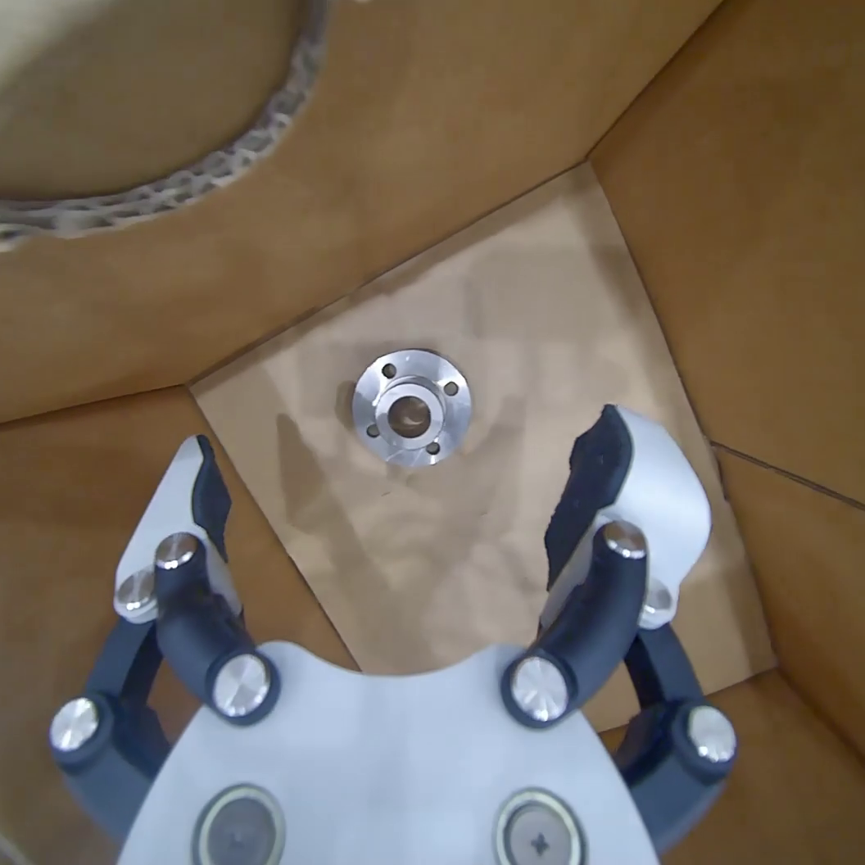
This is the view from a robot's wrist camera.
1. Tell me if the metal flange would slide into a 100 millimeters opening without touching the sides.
yes
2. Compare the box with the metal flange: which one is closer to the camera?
box
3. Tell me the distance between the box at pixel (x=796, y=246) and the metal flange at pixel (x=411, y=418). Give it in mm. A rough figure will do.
146
